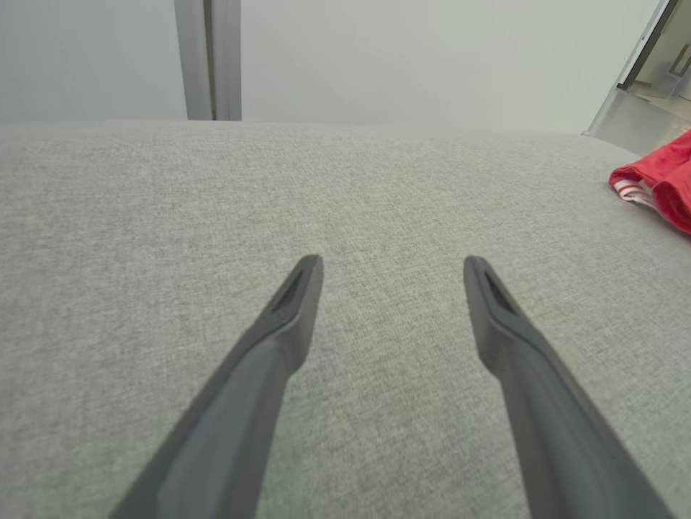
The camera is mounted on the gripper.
Input: What's the z-distance of point <201, 134> from the camera, in millimetres?
Output: 241 millimeters
Input: Could you check if point <445, 86> is closer to the camera than 1000 millimeters? Write 1 for yes and 0 for no.
Output: 1
Input: In this image, is point <404, 171> over 500 millimeters away from the camera? Write 1 for yes and 0 for no.
Output: 0
Input: How much distance separates the camera from point <78, 486>, in millimetres?
Output: 90 millimeters
Input: which one closer to camera, point <682, 105> or point <7, 41>?
Output: point <7, 41>
